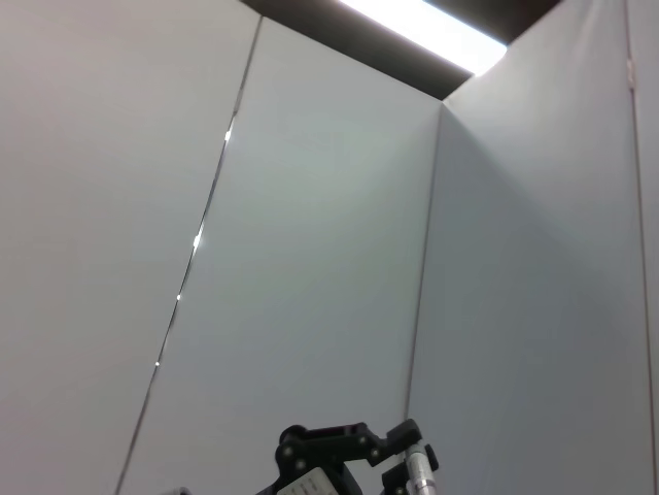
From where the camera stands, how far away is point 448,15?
9.002 ft

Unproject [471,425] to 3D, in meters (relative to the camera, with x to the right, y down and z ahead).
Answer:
(0.179, 0.235, 0.836)

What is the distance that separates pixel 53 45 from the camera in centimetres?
87.0

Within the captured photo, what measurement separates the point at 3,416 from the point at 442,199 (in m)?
0.72

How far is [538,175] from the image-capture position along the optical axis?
34.27 inches

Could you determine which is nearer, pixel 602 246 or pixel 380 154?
pixel 602 246

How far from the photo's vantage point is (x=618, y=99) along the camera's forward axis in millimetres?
776

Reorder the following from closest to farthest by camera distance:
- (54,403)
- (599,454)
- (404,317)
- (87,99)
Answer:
(599,454) → (54,403) → (87,99) → (404,317)

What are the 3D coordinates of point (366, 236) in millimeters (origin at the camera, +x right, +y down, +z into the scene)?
(48, -20, 1024)

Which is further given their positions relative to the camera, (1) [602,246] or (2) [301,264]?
(2) [301,264]

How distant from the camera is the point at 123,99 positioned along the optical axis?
0.89 m

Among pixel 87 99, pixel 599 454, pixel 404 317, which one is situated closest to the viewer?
pixel 599 454

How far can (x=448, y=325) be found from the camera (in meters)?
0.95

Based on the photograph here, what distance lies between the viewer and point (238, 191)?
944mm

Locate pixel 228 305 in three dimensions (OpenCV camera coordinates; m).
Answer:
(-0.155, 0.081, 0.889)

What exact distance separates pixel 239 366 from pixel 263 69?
47.8 cm

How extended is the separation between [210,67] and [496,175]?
1.545 feet

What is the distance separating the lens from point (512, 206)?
0.90 meters

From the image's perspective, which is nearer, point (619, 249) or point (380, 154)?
point (619, 249)

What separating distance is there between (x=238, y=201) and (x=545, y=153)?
1.467ft

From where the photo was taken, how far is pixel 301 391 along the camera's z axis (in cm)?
90.1

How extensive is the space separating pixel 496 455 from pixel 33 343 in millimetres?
577

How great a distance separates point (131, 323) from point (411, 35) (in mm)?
2290
